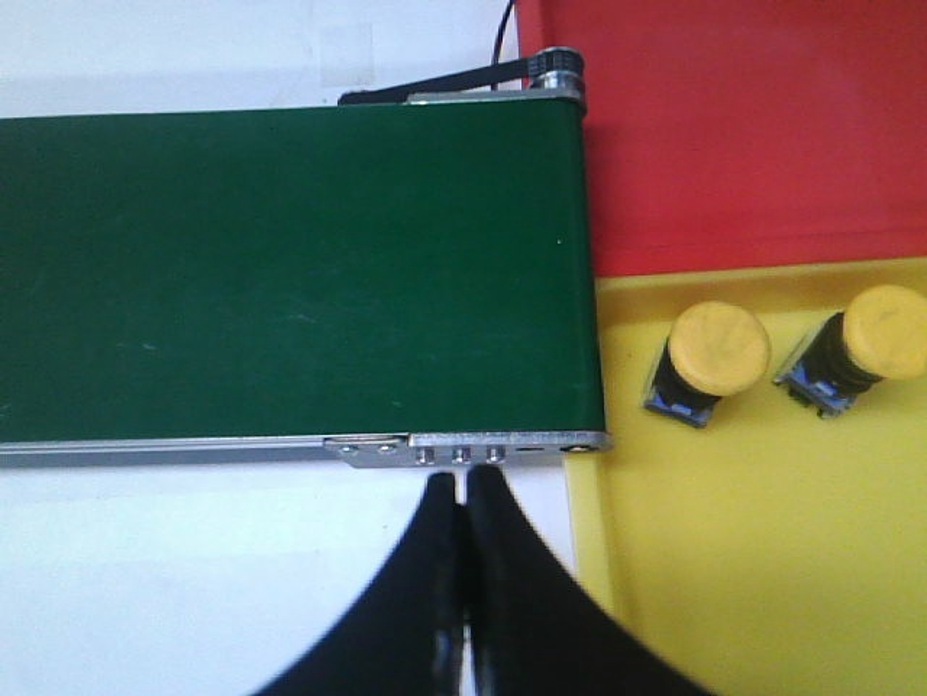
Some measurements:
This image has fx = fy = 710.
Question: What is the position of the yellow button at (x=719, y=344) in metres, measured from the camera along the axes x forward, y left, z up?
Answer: (0.275, -0.100, -0.005)

